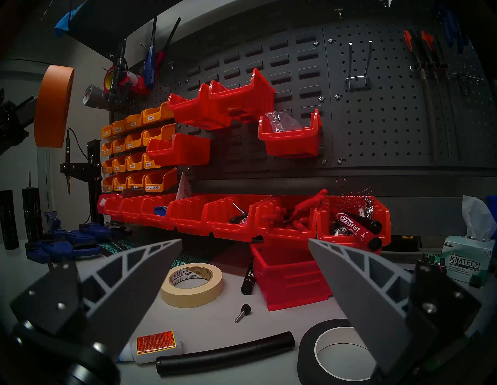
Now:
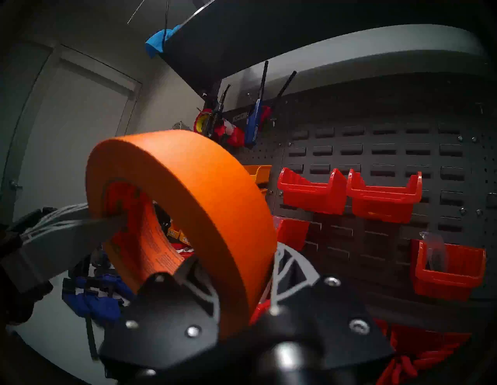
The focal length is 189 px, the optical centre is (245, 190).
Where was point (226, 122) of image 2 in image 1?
[129, 73]
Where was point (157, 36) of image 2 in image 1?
[64, 18]
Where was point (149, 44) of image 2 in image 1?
[57, 28]
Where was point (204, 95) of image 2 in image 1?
[111, 56]
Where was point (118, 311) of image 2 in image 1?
[70, 247]
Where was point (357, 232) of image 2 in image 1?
[243, 137]
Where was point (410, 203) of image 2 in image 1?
[249, 91]
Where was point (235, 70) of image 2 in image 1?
[135, 27]
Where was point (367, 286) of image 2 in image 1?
[258, 175]
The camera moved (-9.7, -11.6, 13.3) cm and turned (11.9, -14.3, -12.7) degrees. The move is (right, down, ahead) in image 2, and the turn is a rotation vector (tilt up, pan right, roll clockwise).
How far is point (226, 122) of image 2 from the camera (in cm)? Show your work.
Match in image 1: (129, 73)
Lens distortion: too large to triangulate
Depth by eye ≈ 62.3 cm
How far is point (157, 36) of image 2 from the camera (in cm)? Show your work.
Match in image 1: (64, 18)
Lens distortion: too large to triangulate
Depth by eye ≈ 63.8 cm
